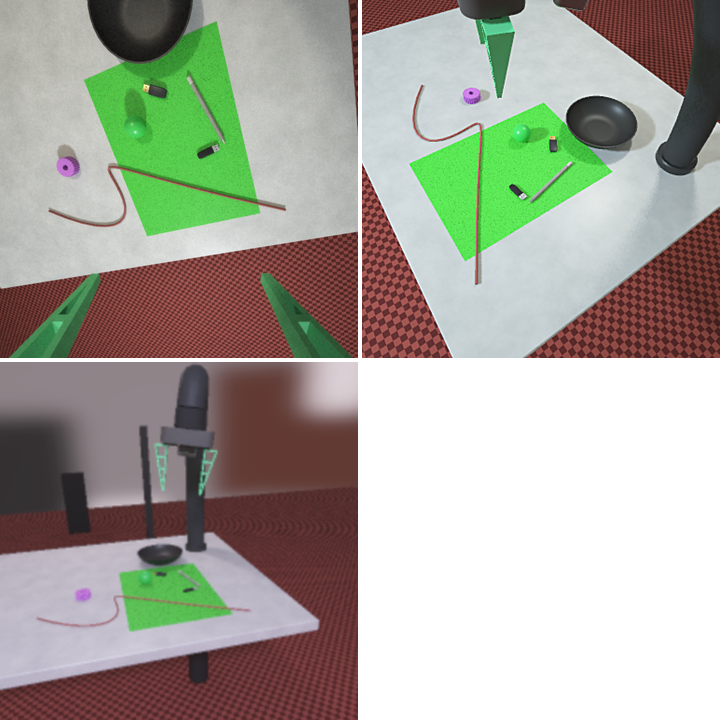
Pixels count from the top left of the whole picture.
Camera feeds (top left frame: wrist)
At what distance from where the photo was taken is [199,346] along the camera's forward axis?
1469mm

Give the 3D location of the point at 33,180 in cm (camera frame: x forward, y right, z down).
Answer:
(46.6, -35.8, 0.5)

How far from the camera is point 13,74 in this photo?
396 millimetres

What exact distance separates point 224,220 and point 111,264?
1.072 ft

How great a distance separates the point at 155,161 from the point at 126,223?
0.175m

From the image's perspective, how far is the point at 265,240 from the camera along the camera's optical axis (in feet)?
1.388

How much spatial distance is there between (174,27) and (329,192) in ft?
1.372

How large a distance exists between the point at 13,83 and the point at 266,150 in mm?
543

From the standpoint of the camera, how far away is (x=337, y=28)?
29.9 cm

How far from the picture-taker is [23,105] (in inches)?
16.24

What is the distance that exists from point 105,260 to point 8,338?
2.346m

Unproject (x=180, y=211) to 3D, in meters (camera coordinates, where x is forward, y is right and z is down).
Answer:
(0.432, 0.004, 0.074)

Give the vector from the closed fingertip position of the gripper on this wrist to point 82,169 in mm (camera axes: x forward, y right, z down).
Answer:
(329, -224, -77)

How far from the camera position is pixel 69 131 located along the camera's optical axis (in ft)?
1.361

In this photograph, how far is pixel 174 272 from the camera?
50.93 inches

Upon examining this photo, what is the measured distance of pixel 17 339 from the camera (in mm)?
1797

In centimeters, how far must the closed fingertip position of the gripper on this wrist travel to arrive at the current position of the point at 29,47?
50.9

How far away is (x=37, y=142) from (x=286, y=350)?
6.349 feet

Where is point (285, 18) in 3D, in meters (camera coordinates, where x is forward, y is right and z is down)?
(0.305, 0.171, -0.257)

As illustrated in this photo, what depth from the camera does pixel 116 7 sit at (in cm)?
32.8
